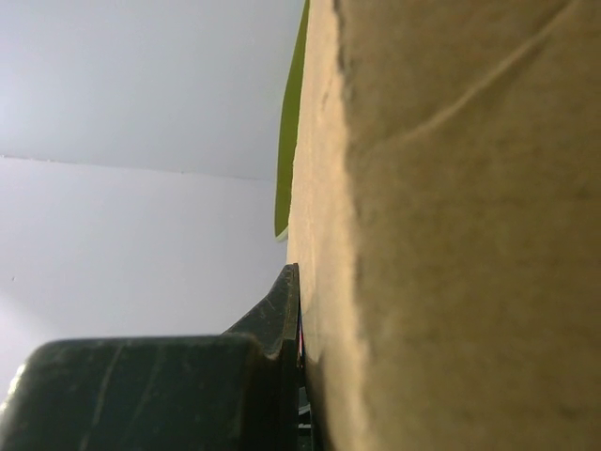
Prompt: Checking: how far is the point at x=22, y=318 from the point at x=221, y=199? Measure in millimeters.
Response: 463 mm.

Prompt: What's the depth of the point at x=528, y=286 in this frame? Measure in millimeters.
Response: 48 mm.

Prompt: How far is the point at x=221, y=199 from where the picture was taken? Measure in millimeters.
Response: 889 mm.

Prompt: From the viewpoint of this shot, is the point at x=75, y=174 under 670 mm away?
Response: No.

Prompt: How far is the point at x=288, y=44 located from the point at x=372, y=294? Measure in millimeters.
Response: 607 mm.

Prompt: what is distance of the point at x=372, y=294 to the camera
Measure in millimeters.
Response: 52 mm.

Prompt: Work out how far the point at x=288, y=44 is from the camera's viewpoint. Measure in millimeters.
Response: 577 mm.

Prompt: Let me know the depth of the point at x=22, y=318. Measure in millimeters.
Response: 715 mm.

